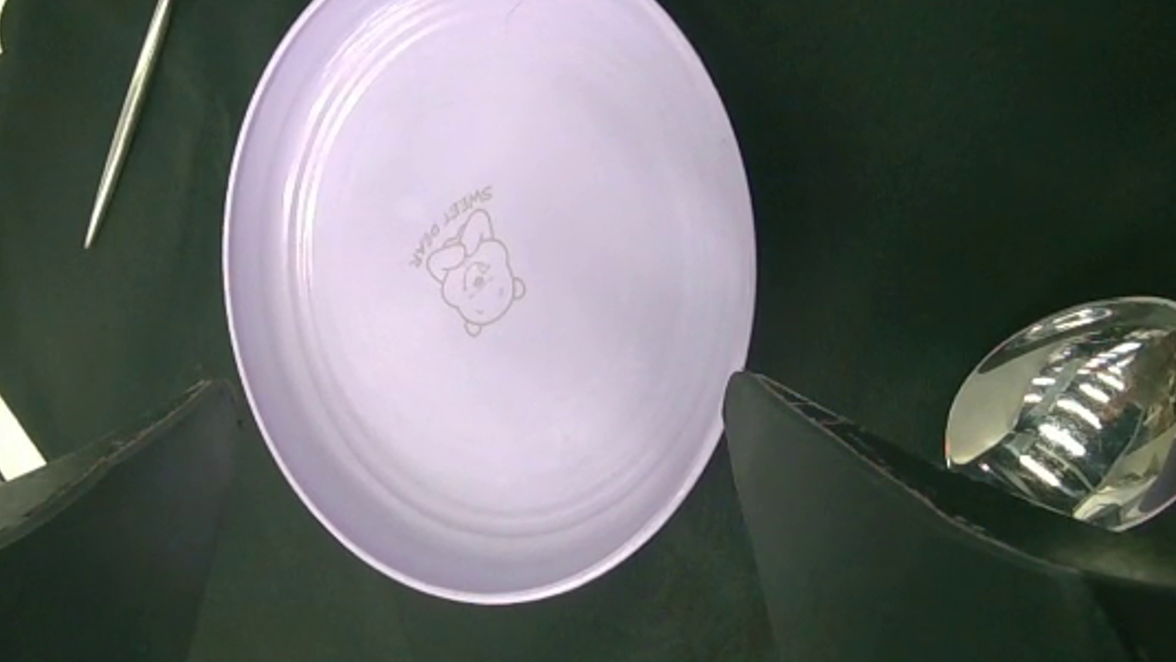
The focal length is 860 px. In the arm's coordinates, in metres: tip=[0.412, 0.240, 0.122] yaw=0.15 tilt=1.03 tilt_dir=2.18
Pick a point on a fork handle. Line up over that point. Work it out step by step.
Fork handle: at (128, 117)
Spot straight below the gripper: (691, 364)
Gap right in the picture ≈ -0.274 m
Gap up in the picture ≈ 0.100 m
Picture right, in the arm's axes = (cos(yaw), sin(yaw)) = (cos(0.15), sin(0.15)) = (0.989, 0.149)
Picture up, in the arm's axes = (-sin(yaw), cos(yaw)) = (-0.149, 0.989)
Move = gap right × picture right + gap up × picture up = -0.274 × (0.989, 0.149) + 0.100 × (-0.149, 0.989) = (-0.286, 0.058) m
Goal = tip + move = (0.412, 0.240) + (-0.286, 0.058) = (0.126, 0.298) m
Length of the move = √((-0.286)² + 0.058²) = 0.292 m
Lined up before moving (within 0.02 m)? 0.292 ≥ 0.02, so no
